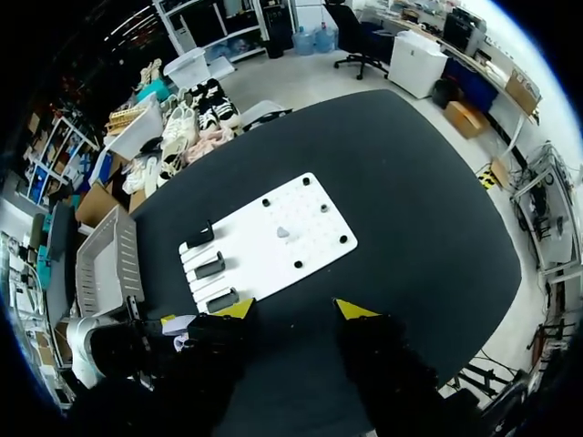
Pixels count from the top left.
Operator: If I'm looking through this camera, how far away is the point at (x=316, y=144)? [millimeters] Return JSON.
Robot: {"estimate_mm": 373}
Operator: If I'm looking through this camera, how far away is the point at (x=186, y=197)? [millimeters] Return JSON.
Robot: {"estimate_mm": 379}
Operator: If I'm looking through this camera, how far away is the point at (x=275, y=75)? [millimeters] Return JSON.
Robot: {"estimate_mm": 1739}
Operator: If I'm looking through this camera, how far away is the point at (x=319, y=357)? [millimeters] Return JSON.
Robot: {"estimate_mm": 255}
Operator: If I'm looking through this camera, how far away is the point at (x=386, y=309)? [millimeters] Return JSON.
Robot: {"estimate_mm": 264}
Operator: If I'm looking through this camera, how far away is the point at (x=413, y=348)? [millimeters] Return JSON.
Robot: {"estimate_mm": 234}
